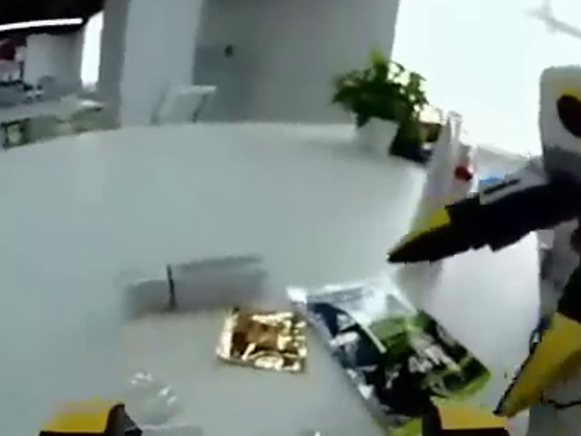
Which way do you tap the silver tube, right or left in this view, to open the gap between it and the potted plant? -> left
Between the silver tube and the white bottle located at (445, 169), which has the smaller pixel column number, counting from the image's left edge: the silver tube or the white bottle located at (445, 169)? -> the silver tube
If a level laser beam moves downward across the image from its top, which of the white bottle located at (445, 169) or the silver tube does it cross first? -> the white bottle
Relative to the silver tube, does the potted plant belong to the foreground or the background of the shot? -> the background
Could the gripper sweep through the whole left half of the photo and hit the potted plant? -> no
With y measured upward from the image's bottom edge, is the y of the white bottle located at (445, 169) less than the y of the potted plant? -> yes
